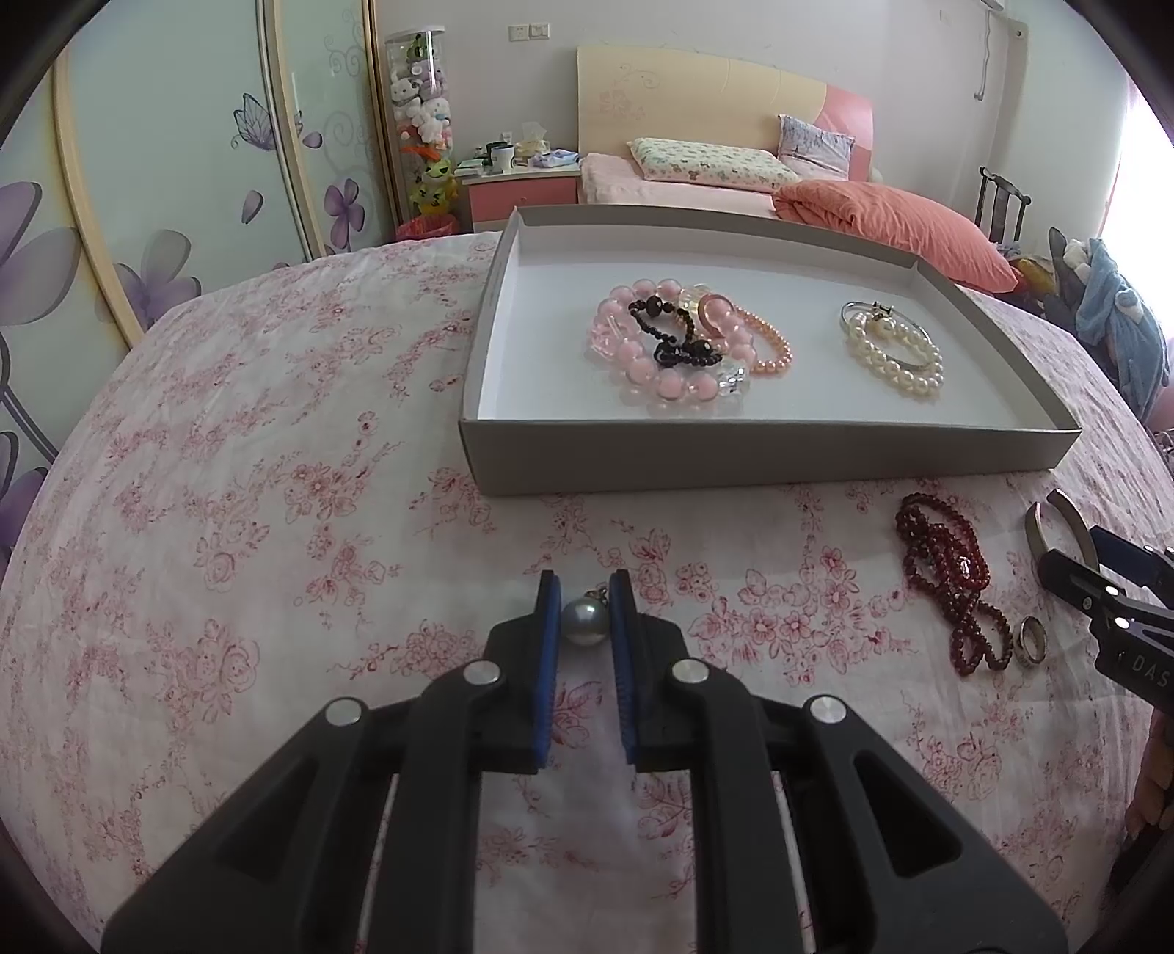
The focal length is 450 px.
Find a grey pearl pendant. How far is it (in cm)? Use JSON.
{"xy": [584, 625], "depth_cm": 11.7}
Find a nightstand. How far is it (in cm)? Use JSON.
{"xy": [514, 191], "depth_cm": 152.4}
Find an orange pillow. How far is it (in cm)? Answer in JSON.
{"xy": [894, 221], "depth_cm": 82.3}
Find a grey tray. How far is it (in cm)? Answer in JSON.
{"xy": [770, 459], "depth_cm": 13.9}
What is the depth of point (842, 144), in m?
1.452
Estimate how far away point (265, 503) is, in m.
0.148
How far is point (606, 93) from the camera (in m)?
1.405
